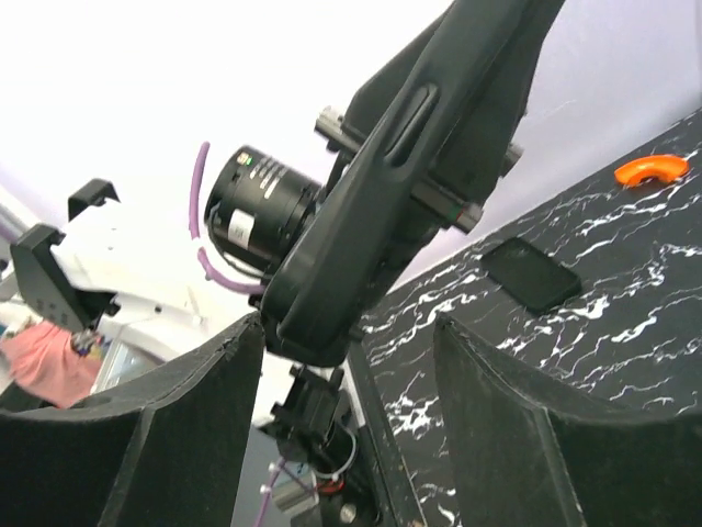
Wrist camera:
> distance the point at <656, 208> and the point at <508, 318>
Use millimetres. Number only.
260
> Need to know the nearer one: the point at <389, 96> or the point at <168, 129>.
point at <389, 96>
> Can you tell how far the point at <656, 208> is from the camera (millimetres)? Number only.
587
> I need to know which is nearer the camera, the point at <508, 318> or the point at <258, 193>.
point at <258, 193>
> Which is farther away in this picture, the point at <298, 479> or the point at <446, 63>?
point at <298, 479>
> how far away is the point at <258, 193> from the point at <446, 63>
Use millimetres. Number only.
169
